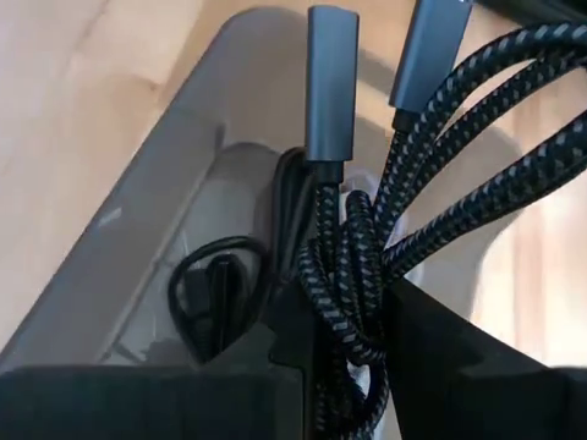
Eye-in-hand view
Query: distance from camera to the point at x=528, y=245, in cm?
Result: about 25.2 centimetres
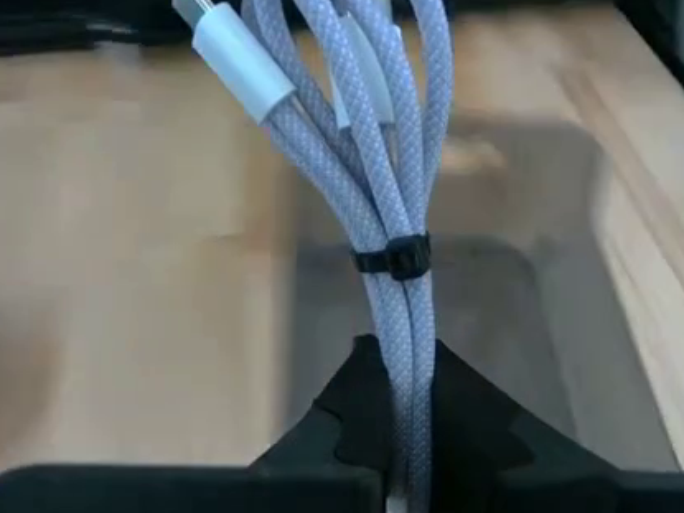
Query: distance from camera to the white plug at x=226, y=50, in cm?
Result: about 7.8 centimetres
